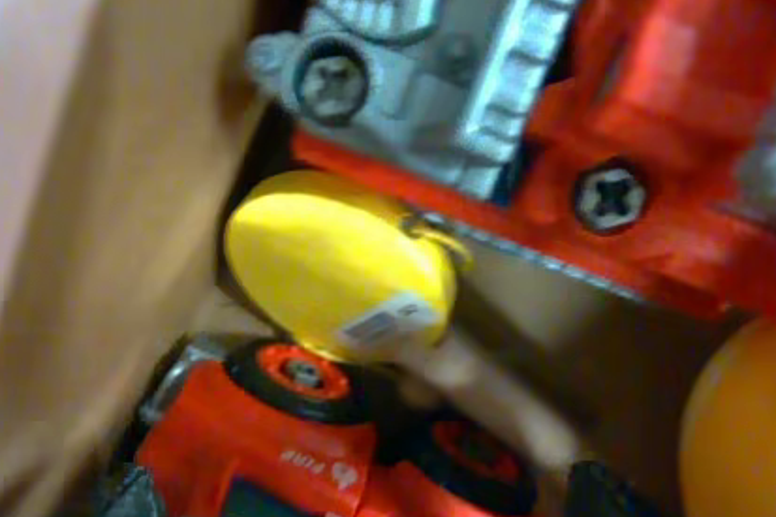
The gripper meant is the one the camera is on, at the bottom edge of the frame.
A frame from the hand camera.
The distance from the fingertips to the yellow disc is 4.6 cm.
